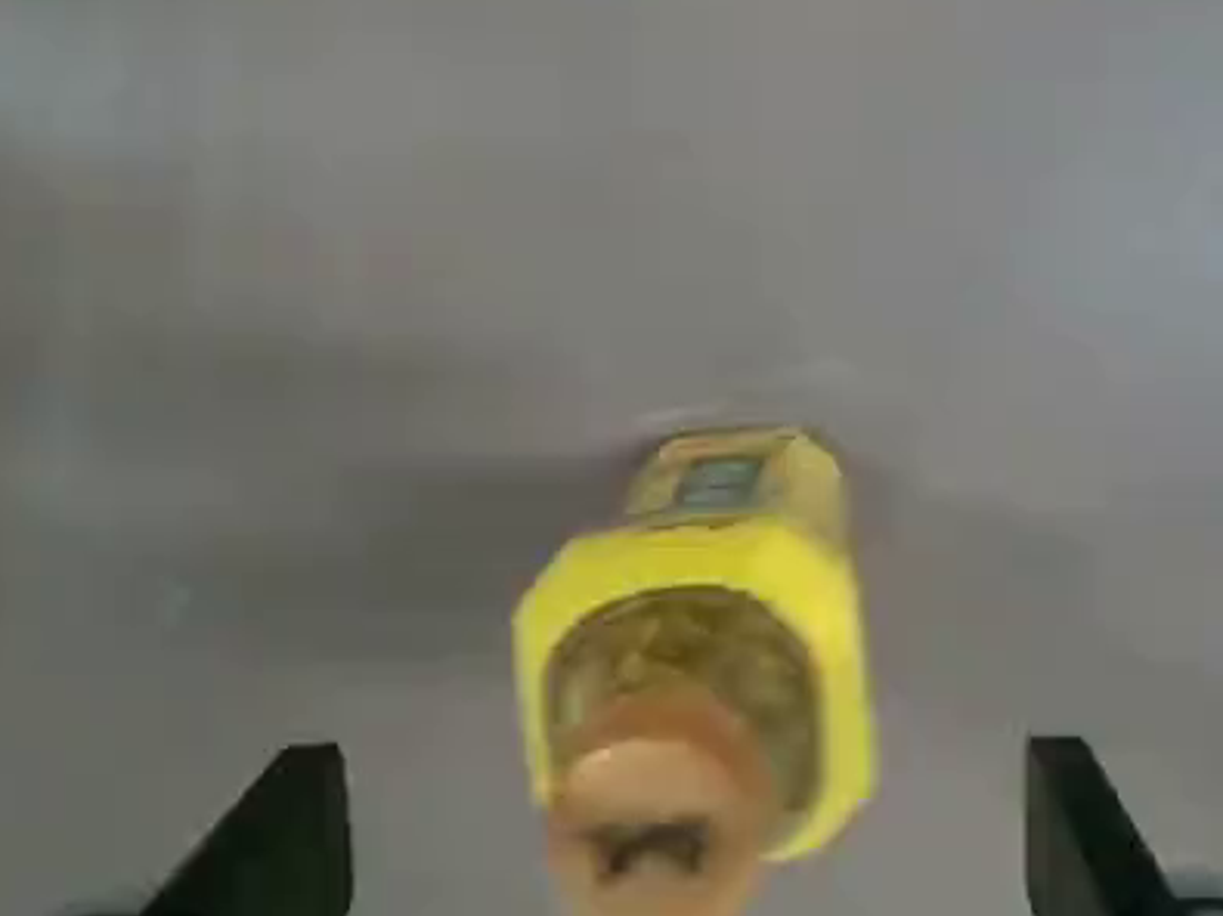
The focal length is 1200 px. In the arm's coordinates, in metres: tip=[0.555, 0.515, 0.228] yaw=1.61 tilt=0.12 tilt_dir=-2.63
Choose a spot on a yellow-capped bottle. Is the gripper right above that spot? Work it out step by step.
Yellow-capped bottle: at (692, 676)
Spot straight below the gripper: (727, 652)
Gap right in the picture ≈ -0.005 m
Gap up in the picture ≈ -0.003 m
Picture right, in the arm's axes = (cos(yaw), sin(yaw)) = (cos(1.61), sin(1.61)) = (-0.039, 0.999)
Picture up, in the arm's axes = (-sin(yaw), cos(yaw)) = (-0.999, -0.039)
Move = gap right × picture right + gap up × picture up = -0.005 × (-0.039, 0.999) + (-0.003) × (-0.999, -0.039) = (0.003, -0.005) m
Goal = tip + move = (0.555, 0.515) + (0.003, -0.005) = (0.558, 0.510) m
Length of the move = √(0.003² + (-0.005)²) = 0.006 m
Lined up (within 0.02 m)? 0.006 < 0.02, so yes
